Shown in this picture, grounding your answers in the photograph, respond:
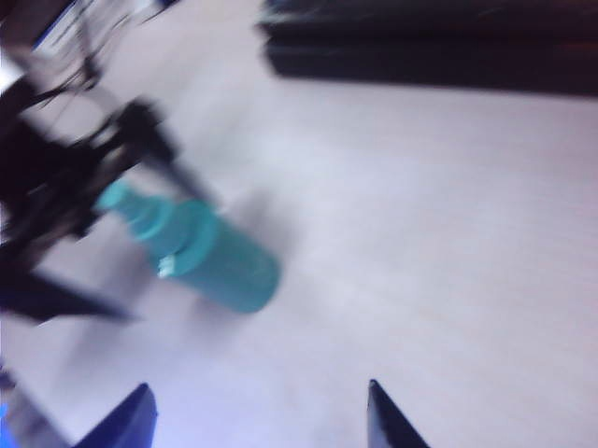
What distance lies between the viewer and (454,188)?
0.253 meters

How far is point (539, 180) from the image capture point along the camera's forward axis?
0.759 feet

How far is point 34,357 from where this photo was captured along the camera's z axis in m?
0.360

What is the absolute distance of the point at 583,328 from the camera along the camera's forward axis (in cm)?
19.1

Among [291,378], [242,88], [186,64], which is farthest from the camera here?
[186,64]

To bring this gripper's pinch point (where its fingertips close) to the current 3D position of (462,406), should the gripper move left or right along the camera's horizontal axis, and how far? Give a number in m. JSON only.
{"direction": "right", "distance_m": 0.082}

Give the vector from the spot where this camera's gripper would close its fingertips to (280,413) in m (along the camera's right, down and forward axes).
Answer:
(-0.004, 0.069, 0.141)

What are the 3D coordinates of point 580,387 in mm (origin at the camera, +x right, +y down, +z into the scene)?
(118, 71, 182)

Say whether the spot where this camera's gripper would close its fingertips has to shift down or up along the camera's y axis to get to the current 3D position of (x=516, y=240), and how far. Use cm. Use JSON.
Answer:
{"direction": "up", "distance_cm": 2.8}

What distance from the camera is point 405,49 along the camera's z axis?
0.285m

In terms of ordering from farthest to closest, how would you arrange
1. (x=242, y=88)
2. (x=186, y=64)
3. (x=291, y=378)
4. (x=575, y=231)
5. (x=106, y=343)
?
(x=186, y=64)
(x=242, y=88)
(x=106, y=343)
(x=291, y=378)
(x=575, y=231)

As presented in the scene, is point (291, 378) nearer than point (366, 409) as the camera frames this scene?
No

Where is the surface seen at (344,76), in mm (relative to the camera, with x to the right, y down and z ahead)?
(31, -114, 332)

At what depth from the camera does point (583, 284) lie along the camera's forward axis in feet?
0.654

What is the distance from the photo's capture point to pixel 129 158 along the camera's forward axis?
10.96 inches

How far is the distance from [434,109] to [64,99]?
1.713ft

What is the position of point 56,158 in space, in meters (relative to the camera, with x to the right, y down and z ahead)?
(-0.147, -0.038, 0.254)

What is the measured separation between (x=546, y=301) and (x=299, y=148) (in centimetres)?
19.8

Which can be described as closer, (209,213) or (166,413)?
(209,213)

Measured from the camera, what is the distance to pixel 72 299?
254mm

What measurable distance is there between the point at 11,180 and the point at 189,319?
13.8 cm

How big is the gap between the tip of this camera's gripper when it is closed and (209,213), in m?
0.140

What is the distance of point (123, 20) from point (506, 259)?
623mm

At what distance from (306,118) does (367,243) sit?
131mm

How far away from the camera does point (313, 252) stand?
0.910 feet

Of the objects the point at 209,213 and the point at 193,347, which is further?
the point at 193,347

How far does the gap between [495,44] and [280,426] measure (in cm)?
24.9
